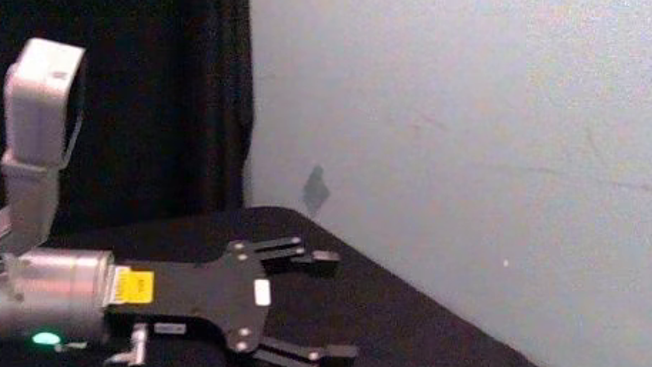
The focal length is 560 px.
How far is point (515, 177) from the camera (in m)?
0.497
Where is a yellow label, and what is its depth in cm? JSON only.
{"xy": [133, 283], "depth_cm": 34.1}
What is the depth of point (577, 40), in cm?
42.2
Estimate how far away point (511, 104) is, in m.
0.486
